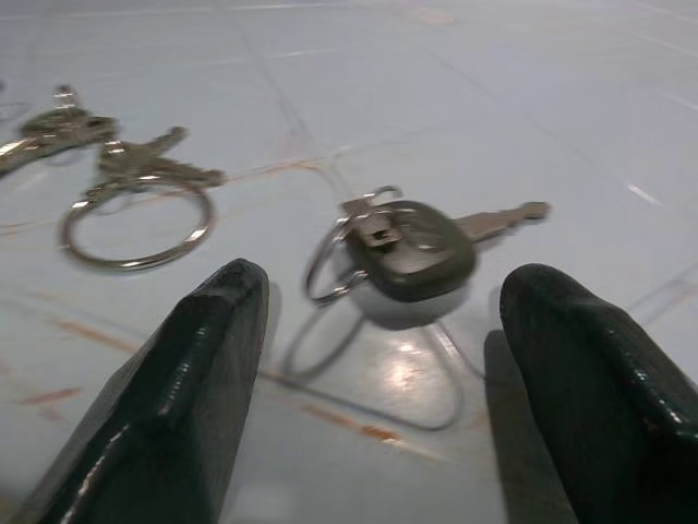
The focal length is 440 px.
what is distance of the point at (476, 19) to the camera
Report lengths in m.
0.338 m
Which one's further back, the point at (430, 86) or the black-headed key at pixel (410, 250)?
the point at (430, 86)
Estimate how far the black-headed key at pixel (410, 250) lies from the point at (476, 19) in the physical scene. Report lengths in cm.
30.0 cm
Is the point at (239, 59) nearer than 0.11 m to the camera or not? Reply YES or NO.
NO
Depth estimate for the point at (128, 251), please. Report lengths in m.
0.118 m
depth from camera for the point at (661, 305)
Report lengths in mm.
113 mm
